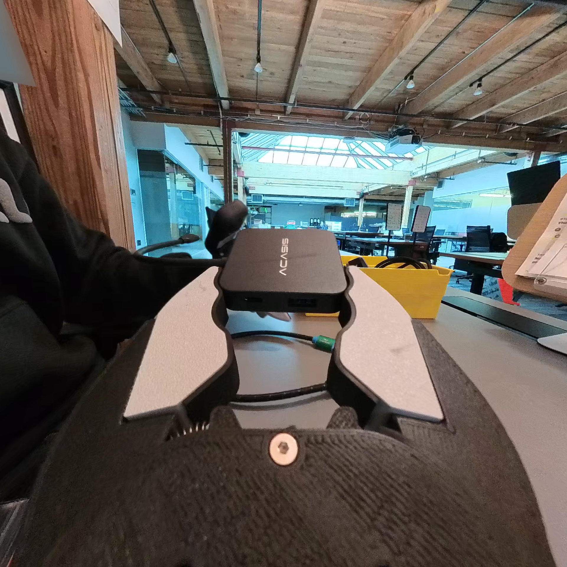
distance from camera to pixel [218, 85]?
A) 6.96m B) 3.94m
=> B
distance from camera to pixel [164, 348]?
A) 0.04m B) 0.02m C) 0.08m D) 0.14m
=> C
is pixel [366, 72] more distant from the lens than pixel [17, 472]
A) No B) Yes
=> B
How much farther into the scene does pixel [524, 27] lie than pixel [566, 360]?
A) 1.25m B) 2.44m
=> B
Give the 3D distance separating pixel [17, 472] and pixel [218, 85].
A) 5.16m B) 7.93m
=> A
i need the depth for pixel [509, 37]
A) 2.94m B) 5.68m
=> A
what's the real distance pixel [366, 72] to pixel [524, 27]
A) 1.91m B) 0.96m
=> A
